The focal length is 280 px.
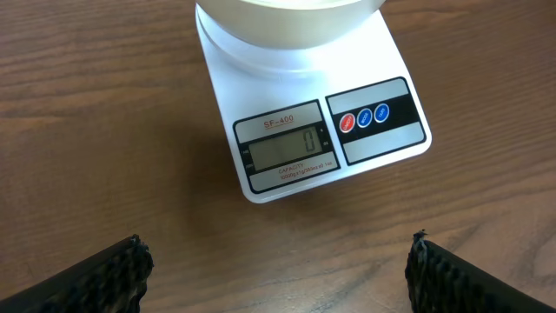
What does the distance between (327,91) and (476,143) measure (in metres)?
0.135

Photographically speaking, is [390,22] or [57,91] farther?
[390,22]

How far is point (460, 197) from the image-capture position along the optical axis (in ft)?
0.725

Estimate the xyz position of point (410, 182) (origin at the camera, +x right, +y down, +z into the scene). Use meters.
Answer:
(0.103, 0.020, 0.223)

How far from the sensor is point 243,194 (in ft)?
0.705

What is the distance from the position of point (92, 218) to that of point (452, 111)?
30.0cm

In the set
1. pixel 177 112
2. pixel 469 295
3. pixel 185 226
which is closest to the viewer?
pixel 469 295

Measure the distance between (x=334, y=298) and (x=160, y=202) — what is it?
0.145 m

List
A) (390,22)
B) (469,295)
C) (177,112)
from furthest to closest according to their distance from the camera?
(390,22) → (177,112) → (469,295)

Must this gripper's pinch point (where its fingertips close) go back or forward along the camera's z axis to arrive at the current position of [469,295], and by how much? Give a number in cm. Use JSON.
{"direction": "back", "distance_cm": 2.6}

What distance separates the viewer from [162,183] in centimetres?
21.5

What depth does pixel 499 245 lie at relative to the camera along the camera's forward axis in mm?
213

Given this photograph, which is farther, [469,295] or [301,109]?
[301,109]

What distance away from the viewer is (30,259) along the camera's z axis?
19.7cm

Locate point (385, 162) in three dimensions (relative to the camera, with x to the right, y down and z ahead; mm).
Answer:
(79, 4, 212)

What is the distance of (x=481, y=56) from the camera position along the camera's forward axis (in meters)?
0.256

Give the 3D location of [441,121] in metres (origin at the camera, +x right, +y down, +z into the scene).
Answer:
(0.137, -0.030, 0.237)

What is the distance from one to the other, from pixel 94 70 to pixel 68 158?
7.7 centimetres

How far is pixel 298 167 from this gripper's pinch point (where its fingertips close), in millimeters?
115

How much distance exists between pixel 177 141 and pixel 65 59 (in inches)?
4.91

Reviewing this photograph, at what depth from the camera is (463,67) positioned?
0.252 metres

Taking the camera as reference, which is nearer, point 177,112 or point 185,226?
point 185,226

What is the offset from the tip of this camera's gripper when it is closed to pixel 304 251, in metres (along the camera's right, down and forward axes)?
(0.019, 0.035, 0.111)

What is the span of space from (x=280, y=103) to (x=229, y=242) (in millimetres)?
109

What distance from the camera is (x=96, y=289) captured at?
7.4 cm

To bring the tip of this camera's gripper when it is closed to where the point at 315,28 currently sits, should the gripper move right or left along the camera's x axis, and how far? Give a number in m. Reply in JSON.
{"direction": "right", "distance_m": 0.021}

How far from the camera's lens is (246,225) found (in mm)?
209
